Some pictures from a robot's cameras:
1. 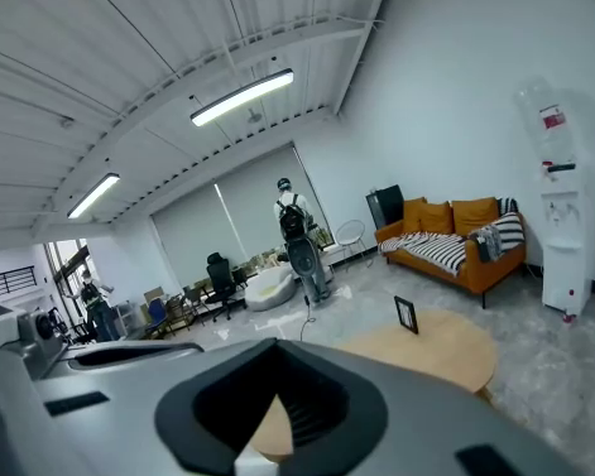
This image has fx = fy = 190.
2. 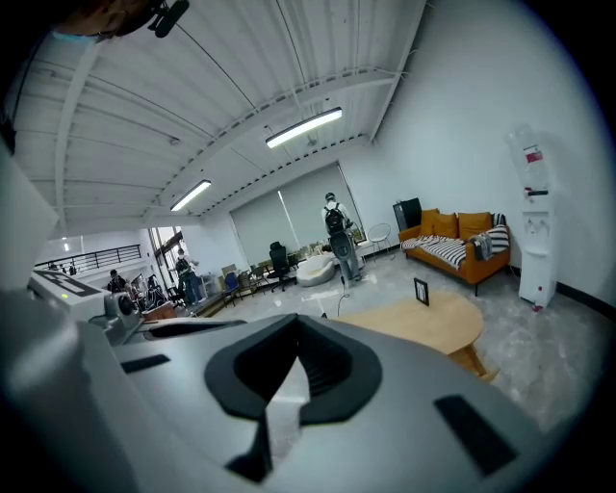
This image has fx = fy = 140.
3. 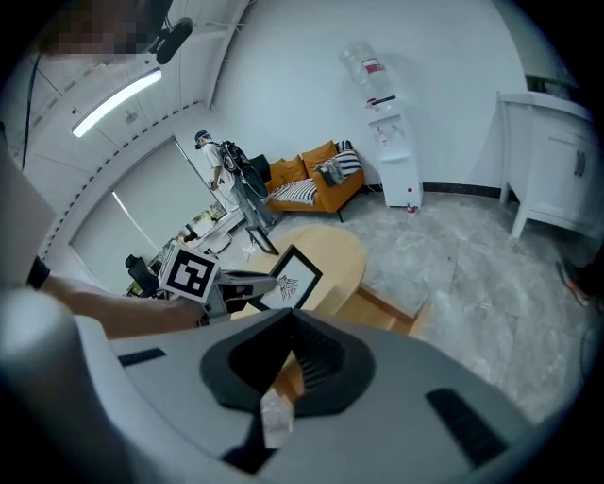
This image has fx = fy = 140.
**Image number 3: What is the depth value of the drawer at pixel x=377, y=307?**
35 cm

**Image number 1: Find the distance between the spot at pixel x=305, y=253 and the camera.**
230 cm

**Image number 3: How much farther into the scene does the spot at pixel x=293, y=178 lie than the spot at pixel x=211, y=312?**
176 cm

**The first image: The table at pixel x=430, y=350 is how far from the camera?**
57 cm

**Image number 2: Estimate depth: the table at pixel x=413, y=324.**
60 cm

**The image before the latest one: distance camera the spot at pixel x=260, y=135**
196 cm

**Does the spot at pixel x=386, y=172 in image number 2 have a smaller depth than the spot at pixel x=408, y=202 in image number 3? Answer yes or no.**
No

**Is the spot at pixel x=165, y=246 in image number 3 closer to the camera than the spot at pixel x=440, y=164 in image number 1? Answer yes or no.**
No

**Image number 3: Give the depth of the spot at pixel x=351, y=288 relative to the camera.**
32 cm

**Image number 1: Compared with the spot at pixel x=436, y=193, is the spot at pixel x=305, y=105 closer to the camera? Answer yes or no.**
No

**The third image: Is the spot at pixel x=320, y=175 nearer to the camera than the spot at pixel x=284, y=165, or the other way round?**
The spot at pixel x=320, y=175

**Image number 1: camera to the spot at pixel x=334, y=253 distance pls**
347 cm

